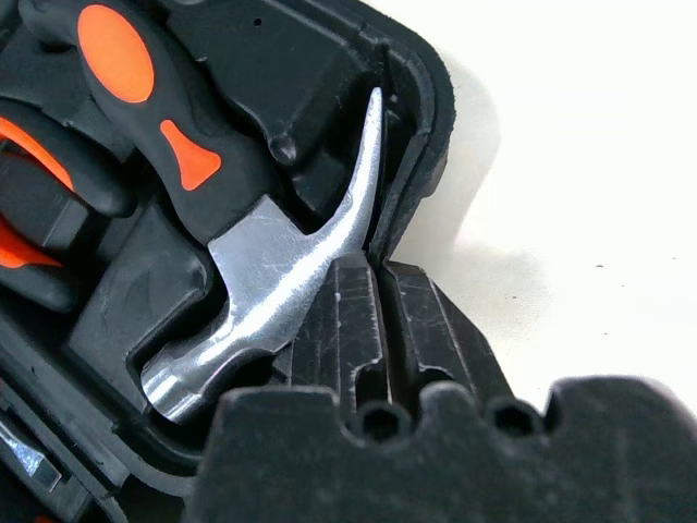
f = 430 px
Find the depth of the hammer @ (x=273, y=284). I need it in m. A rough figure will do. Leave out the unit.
0.10
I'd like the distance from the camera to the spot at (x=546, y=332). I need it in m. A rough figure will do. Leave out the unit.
0.11
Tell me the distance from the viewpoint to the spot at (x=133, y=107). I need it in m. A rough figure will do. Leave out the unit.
0.12
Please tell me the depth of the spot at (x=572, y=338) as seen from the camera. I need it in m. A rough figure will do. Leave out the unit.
0.11
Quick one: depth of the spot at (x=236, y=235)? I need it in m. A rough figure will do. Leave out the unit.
0.11
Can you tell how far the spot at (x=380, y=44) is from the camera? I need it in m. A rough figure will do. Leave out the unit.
0.11
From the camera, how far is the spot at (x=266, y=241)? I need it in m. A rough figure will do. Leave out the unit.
0.11
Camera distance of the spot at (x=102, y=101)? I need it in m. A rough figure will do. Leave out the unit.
0.12
